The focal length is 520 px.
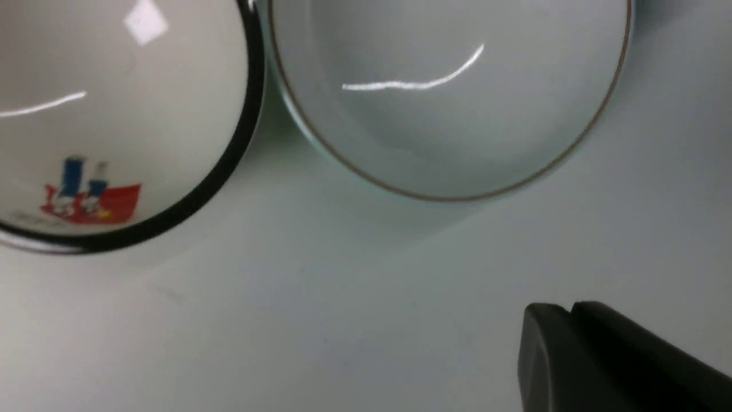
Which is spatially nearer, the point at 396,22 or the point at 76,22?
the point at 76,22

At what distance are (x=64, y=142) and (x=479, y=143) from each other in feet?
0.52

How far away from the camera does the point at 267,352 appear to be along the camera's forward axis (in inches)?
8.64

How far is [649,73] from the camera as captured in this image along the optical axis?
232 millimetres

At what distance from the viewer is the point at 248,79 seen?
0.510 ft

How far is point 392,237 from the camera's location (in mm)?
223

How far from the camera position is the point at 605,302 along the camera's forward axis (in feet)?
0.80

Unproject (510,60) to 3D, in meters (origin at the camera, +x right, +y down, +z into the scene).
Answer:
(0.061, -0.065, 0.222)

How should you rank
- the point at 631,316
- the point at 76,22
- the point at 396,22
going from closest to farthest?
1. the point at 76,22
2. the point at 396,22
3. the point at 631,316

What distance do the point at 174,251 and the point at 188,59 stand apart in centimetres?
7.9

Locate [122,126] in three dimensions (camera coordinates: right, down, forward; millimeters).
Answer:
(-85, -30, 181)

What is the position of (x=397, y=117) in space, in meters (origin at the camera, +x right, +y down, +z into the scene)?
(0.012, -0.040, 0.217)

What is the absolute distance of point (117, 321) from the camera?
0.685 feet

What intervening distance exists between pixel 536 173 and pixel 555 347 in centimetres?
10.4

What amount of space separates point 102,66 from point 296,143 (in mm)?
74

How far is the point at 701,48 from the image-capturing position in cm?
23.4

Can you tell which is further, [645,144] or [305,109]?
[645,144]

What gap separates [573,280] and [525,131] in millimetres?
74

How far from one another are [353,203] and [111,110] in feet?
0.32

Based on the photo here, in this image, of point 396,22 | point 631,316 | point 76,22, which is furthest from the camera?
point 631,316

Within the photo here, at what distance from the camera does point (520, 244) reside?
232 millimetres

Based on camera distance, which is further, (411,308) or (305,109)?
(411,308)

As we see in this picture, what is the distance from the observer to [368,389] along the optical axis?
0.746ft
